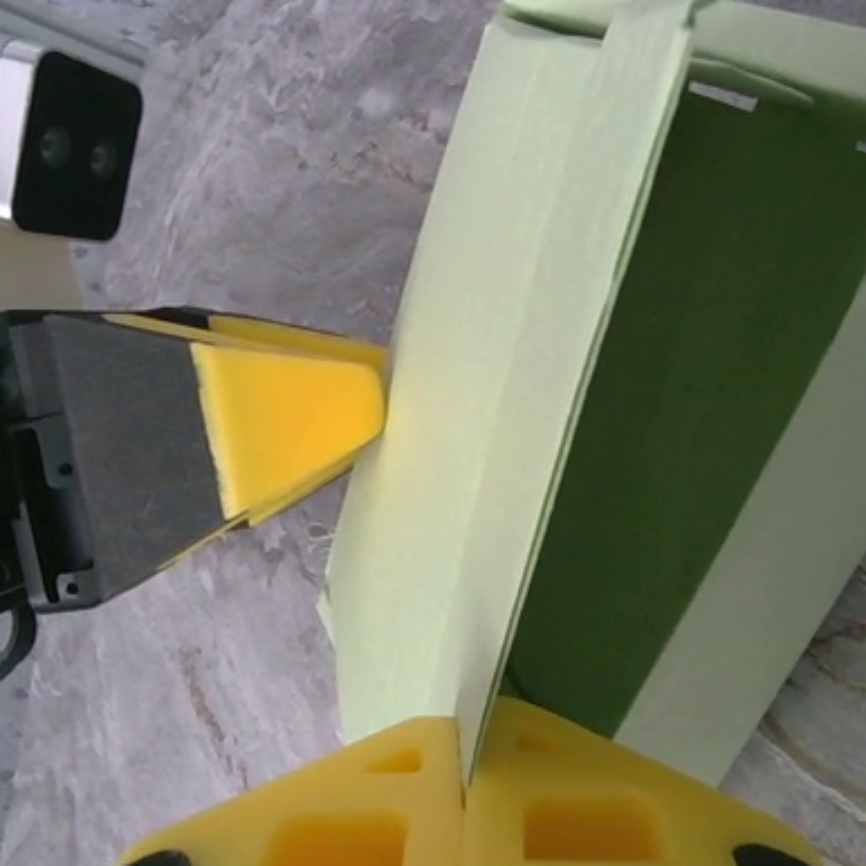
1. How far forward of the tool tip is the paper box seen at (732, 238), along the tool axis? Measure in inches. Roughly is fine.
About 2 in.
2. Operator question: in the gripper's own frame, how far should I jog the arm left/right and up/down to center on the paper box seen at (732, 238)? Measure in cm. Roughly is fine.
4 cm right and 4 cm up.
